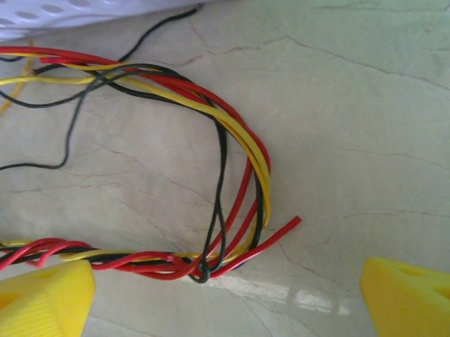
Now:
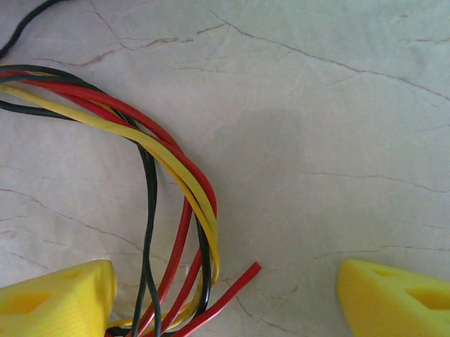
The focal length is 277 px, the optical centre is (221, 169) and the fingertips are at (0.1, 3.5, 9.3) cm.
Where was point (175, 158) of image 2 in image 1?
[242, 130]
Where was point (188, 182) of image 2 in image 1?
[251, 148]
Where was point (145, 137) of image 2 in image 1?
[222, 114]
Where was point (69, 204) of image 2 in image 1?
[160, 165]
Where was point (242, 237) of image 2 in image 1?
[288, 196]
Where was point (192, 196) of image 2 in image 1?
[253, 157]
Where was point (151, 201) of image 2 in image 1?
[222, 159]
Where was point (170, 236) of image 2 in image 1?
[232, 193]
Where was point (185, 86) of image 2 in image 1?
[252, 81]
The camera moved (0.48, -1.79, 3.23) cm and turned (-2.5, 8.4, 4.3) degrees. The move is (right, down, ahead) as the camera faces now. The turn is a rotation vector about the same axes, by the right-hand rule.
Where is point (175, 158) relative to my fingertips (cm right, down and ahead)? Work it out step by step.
Same point in image 1: (242, 130)
Lens distortion: small
With the camera's turn undone = (242, 130) rotated by (2.5, -8.4, -4.3) degrees = (198, 118)
Shift in y = 118 − 158 = -40 px
Pixels from centre = 118 − 169 = -51 px
Depth = (focal length × move down − pixels from centre × move ahead) / shift = (277 × (-1.79) − (-51) × 3.23) / (-40) = (-495.83 − (-164.73)) / (-40) = -331.1 / (-40) = 8.3 cm
Right of the camera = (x − centre x) × depth / focal length = (175 − 221) × 8.3 / 277 = -1.4 cm
Down from the camera = (y − centre y) × depth / focal length = (158 − 169) × 8.3 / 277 = -0.3 cm
From the fingertips = (right, down, depth) − fingertips = (-1.4, -0.3, 8.3) − (0.1, 3.5, 9.3) = (-1.5, -3.8, -1.0) cm
If I closed now, would that point be between the fingertips? no
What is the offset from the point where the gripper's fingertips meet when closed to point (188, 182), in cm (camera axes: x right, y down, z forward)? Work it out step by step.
Same point in image 1: (251, 148)
Lens distortion: small
With the camera's turn undone = (251, 148) rotated by (2.5, -8.4, -4.3) degrees = (208, 135)
Shift in y = 135 − 182 = -47 px
Pixels from centre = 135 − 169 = -34 px
Depth = (focal length × move down − pixels from centre × move ahead) / shift = (277 × (-1.79) − (-34) × 3.23) / (-47) = (-495.83 − (-109.82)) / (-47) = -386.01 / (-47) = 8.2 cm
Right of the camera = (x − centre x) × depth / focal length = (188 − 221) × 8.2 / 277 = -1.0 cm
Down from the camera = (y − centre y) × depth / focal length = (182 − 169) × 8.2 / 277 = 0.4 cm
From the fingertips = (right, down, depth) − fingertips = (-1.0, 0.4, 8.2) − (0.1, 3.5, 9.3) = (-1.1, -3.1, -1.1) cm
If I closed now, would that point be between the fingertips? no
